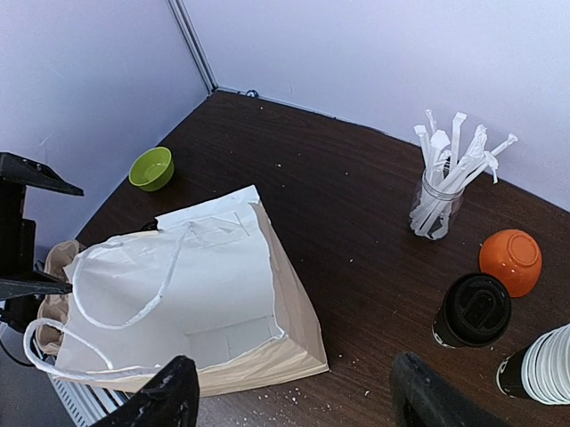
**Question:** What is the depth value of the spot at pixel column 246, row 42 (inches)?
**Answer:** Somewhere near 25.7 in.

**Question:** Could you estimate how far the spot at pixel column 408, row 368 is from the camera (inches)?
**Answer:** About 3.1 in from the camera.

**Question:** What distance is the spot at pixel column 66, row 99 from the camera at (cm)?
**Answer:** Close to 53.5 cm.

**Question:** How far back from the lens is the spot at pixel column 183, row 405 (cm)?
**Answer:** About 7.7 cm from the camera.

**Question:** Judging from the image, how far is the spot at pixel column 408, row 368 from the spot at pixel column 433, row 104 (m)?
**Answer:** I get 0.536 m.

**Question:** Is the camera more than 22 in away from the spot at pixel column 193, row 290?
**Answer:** No

